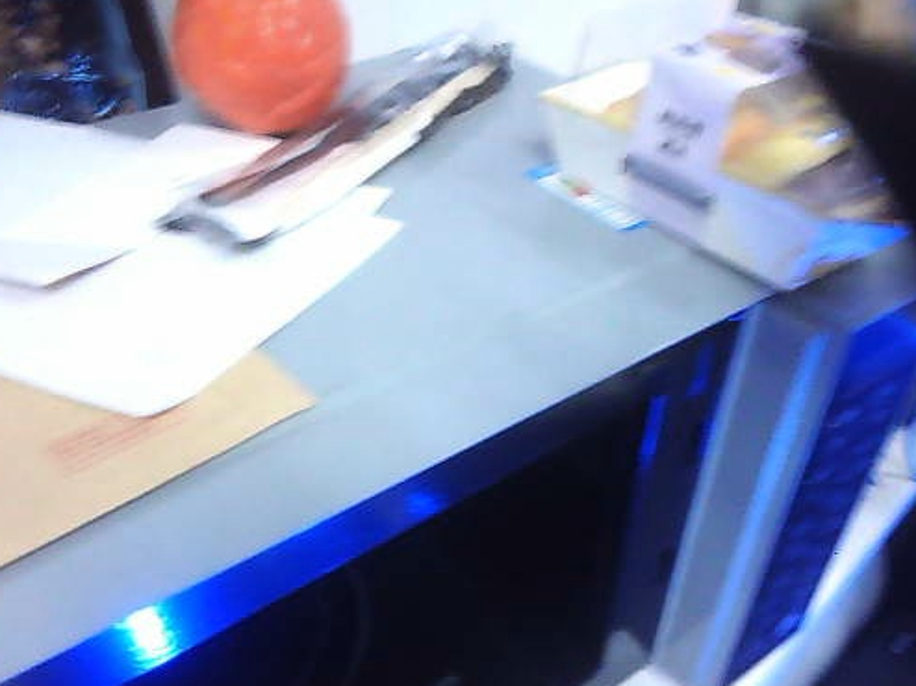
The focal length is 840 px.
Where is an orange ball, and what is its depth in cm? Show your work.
Pixel: (260, 43)
Opposite edges: (173, 49), (347, 49)
Size in the image = 347 - 173 = 174 px
Physical size ≈ 7.1 cm
Depth = focal length * physical size / size in the image = 840 * 7.1 / 174 = 34.3 cm
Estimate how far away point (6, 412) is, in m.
0.237
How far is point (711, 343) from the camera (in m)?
0.290
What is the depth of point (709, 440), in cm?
33.3
